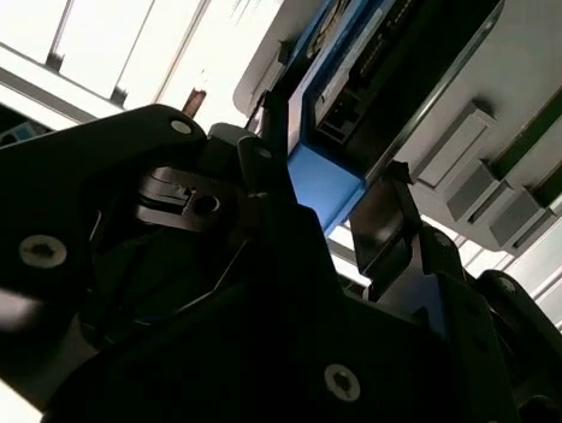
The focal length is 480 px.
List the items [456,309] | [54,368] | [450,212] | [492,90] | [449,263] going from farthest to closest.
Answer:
[450,212]
[492,90]
[449,263]
[456,309]
[54,368]

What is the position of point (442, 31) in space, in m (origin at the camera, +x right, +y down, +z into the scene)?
(0.041, -0.045, 0.117)

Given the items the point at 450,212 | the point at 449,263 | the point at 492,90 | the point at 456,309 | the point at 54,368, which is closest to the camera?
the point at 54,368

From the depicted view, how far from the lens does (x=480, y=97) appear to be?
0.856 feet

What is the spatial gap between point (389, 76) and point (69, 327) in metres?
0.095

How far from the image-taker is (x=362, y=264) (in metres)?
0.132

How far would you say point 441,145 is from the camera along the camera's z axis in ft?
0.895

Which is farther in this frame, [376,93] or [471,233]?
[471,233]

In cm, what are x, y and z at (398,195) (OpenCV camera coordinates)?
(3.3, -0.4, 13.1)

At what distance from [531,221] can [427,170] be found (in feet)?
0.225

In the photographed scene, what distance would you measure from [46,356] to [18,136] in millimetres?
1268

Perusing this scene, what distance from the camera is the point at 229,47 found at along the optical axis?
0.262 meters

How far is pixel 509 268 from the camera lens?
334 mm

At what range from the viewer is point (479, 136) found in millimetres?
266

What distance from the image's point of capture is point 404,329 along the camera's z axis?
87 millimetres

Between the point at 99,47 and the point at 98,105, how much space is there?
35mm

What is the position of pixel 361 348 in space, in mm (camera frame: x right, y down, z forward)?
(12, 21, 72)

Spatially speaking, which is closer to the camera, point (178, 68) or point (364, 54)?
point (364, 54)

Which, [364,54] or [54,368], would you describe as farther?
[364,54]

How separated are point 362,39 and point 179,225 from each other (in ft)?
0.234

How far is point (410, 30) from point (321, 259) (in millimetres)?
70

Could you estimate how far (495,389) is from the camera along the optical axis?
0.076 meters

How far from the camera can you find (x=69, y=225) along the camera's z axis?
0.072 m
